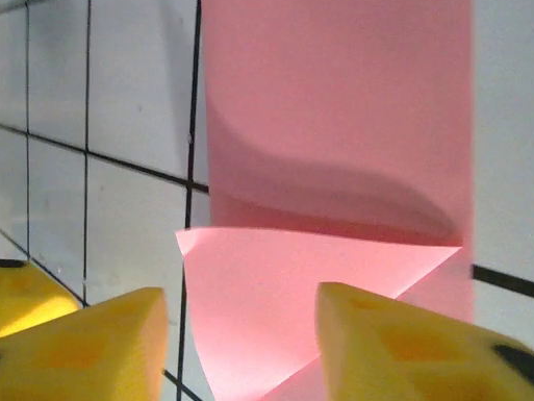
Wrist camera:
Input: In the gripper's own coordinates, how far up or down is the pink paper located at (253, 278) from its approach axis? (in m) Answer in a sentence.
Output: The gripper should go 0.04 m down.
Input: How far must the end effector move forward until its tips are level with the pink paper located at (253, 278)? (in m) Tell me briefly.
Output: 0.05 m forward.
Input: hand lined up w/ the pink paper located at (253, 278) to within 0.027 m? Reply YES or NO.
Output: NO
